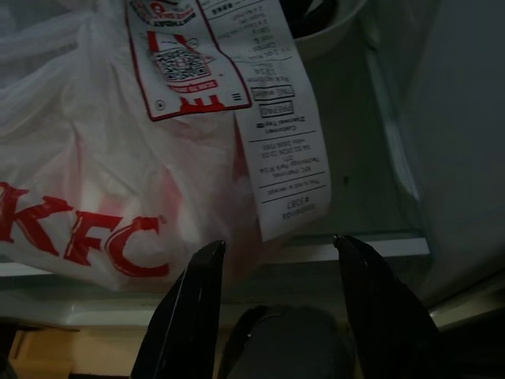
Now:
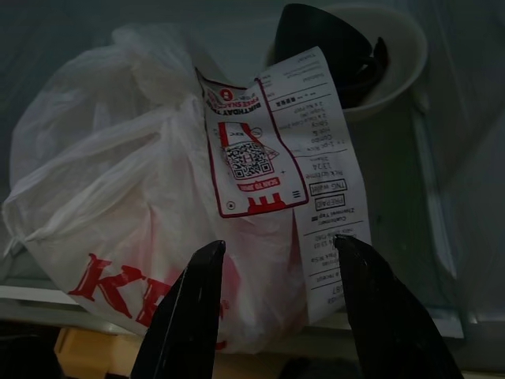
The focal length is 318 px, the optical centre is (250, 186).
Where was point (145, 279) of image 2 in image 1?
[73, 211]
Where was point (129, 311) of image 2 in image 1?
[54, 247]
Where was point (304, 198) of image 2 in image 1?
[246, 102]
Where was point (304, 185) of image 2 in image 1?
[245, 88]
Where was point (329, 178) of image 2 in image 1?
[274, 83]
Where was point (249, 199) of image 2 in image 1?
[182, 98]
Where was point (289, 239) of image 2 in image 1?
[231, 144]
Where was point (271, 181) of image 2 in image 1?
[208, 84]
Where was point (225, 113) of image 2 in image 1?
[156, 24]
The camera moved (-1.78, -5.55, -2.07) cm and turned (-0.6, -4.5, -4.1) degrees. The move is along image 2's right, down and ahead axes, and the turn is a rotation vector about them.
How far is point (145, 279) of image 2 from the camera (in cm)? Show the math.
Match in image 1: (73, 211)
Lens distortion: small
Corrected for the turn = (73, 211) rotated by (0.6, 4.5, 4.1) degrees = (103, 195)
Disparity in y = 195 − 279 = -84 px
Pixels from centre = 195 − 186 = 9 px
Depth = (focal length × move down − pixels from centre × move ahead) ÷ disparity = (318 × (-5.55) − 9 × (-2.07)) ÷ (-84) = (-1764.9 − (-18.63)) ÷ (-84) = -1746.27 ÷ (-84) = 20.8 cm
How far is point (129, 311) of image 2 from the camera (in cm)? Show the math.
Match in image 1: (54, 247)
Lens distortion: small
Corrected for the turn = (54, 247) rotated by (0.6, 4.5, 4.1) degrees = (84, 228)
Disparity in y = 228 − 311 = -83 px
Pixels from centre = 228 − 186 = 42 px
Depth = (focal length × move down − pixels from centre × move ahead) ÷ disparity = (318 × (-5.55) − 42 × (-2.07)) ÷ (-83) = (-1764.9 − (-86.94)) ÷ (-83) = -1677.96 ÷ (-83) = 20.2 cm
